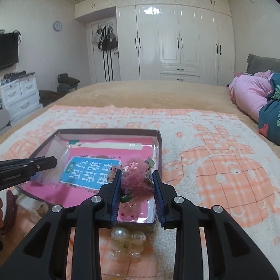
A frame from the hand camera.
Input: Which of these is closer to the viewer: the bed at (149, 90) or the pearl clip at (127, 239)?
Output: pearl clip
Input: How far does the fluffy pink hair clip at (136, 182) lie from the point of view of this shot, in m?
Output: 0.099
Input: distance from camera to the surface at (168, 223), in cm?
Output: 6.1
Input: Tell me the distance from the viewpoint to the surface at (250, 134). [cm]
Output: 35.5
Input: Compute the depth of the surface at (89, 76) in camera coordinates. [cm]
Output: 299.9
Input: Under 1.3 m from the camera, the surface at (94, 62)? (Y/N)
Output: N
